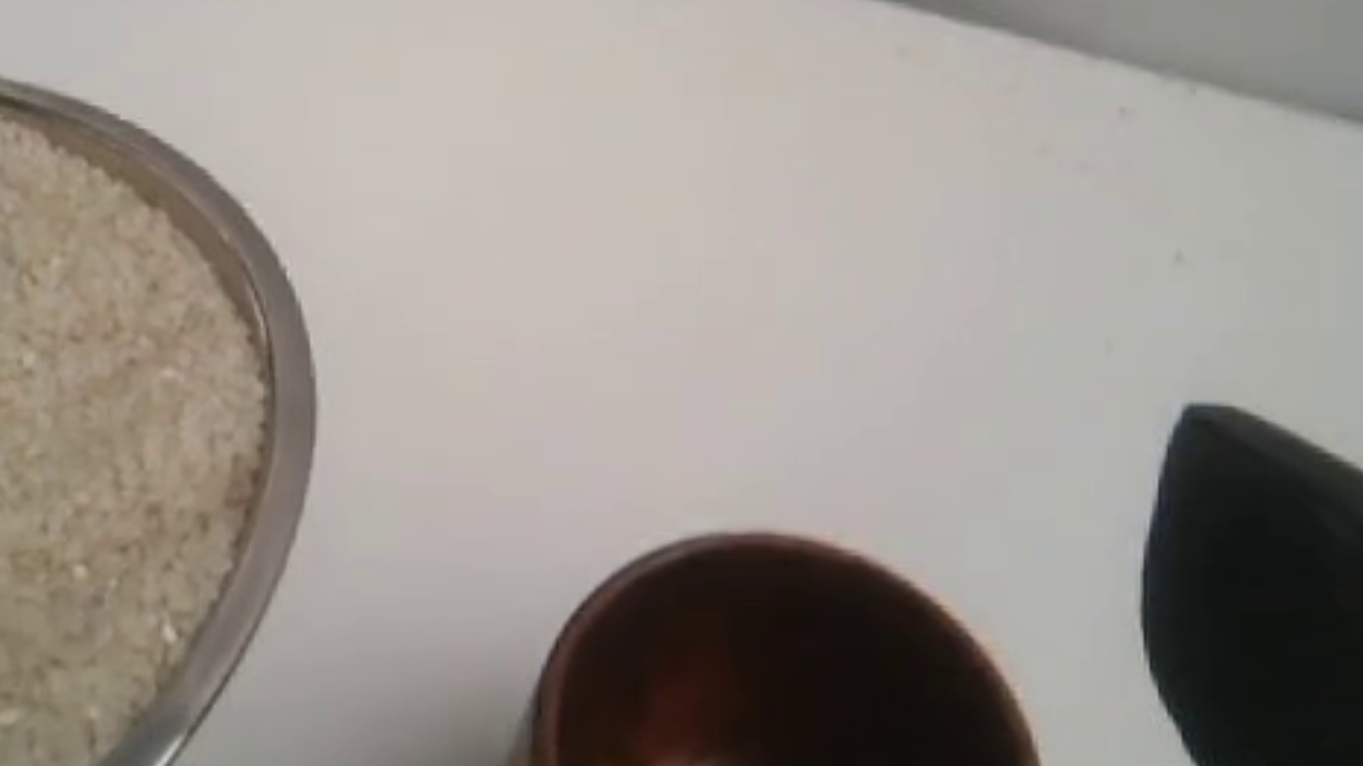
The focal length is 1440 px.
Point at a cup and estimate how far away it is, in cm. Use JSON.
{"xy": [770, 746], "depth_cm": 23.0}
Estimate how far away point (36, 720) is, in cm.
23.6
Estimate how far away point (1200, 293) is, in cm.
37.3
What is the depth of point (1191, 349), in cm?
35.7
